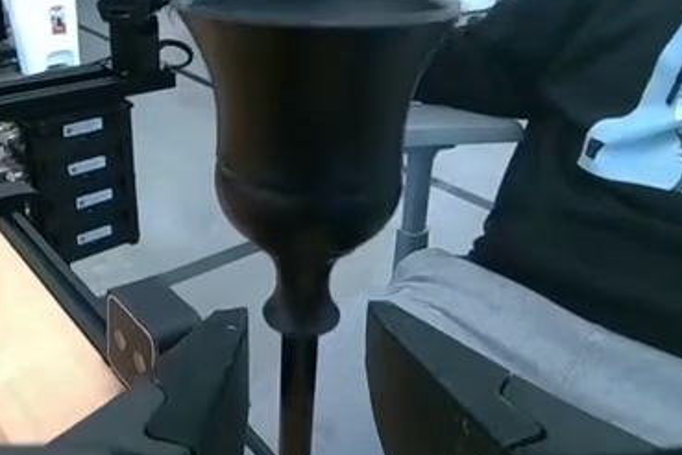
Identify whether the end effector should move up or down in the wrist image to point at the black candlestick.
1. down 2. up
Answer:
2
